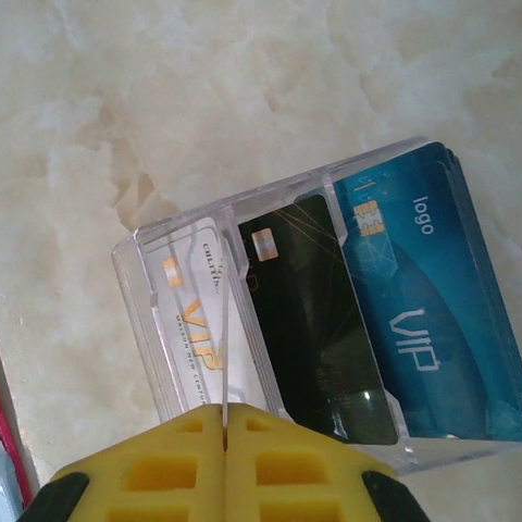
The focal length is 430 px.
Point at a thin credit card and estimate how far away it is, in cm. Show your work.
Pixel: (421, 269)
Endpoints: (387, 162), (474, 438)
Size in pixels = √((474 - 387)² + (438 - 162)²) = 289 px
Real size ≈ 9.1 cm
Distance from the camera = focal length × real size / size in pixels = 430 × 9.1 / 289 = 13.5 cm
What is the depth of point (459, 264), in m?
0.13
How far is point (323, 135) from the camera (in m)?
0.20
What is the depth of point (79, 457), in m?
0.19
